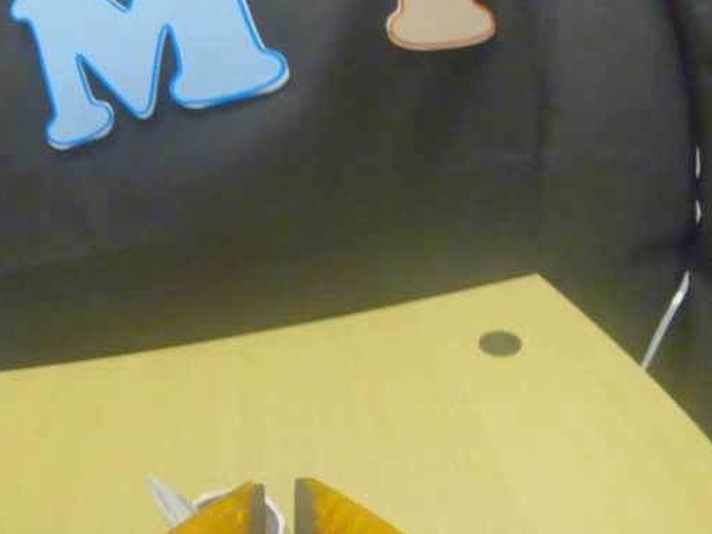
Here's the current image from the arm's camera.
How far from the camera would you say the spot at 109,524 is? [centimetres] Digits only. 33.1
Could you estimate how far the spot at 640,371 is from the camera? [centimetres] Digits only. 44.1
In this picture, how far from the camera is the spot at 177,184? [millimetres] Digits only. 519
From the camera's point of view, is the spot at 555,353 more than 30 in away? no
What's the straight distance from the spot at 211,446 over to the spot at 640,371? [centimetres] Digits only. 48.2
